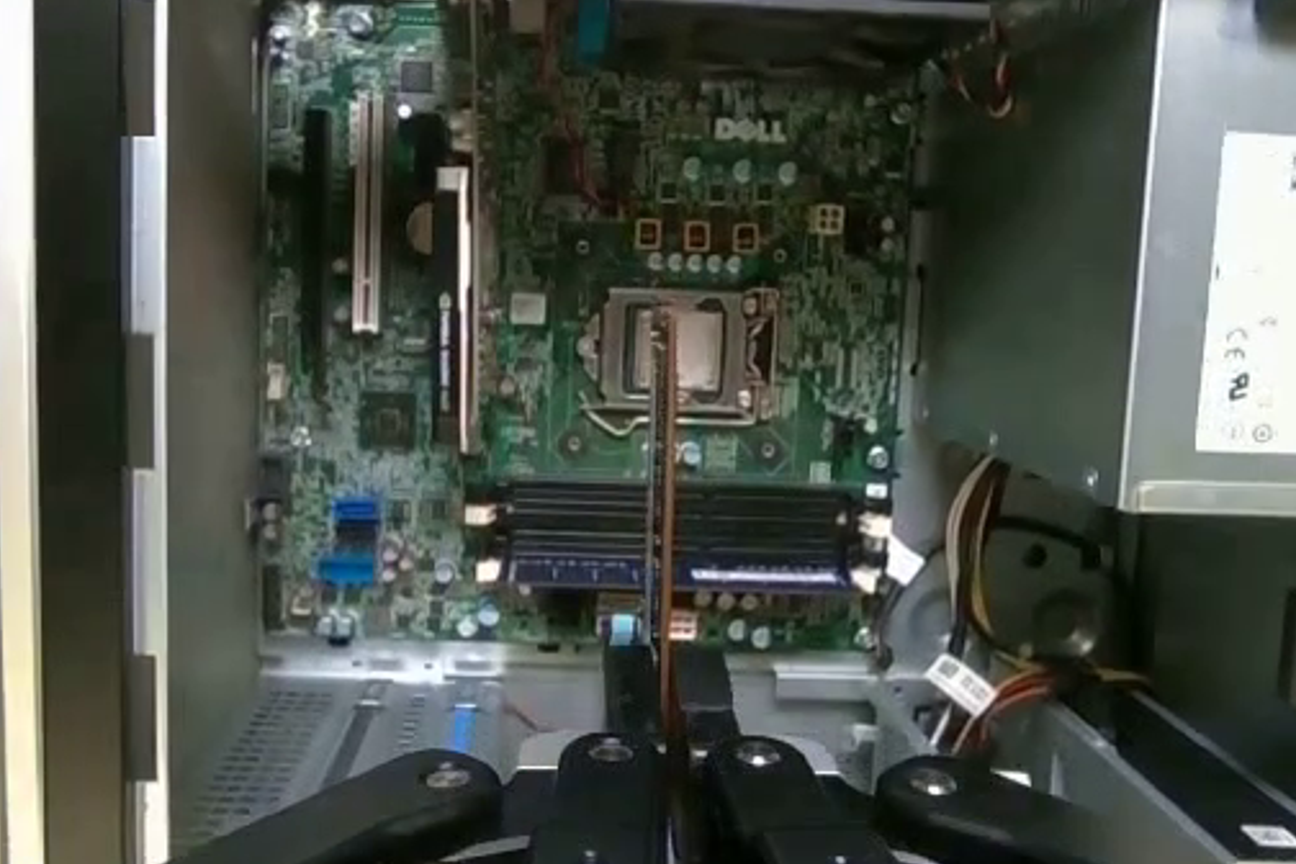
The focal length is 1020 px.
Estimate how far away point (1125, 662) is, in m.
0.410
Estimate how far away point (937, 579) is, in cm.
41.2
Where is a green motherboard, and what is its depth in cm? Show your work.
Pixel: (741, 207)
Opposite edges: (266, 318), (901, 336)
Size in pixels = sqrt((901 - 266)^2 + (336 - 318)^2) = 635 px
Physical size ≈ 24.3 cm
Distance = focal length * physical size / size in pixels = 1020 * 24.3 / 635 = 39.0 cm
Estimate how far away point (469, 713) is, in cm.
38.2
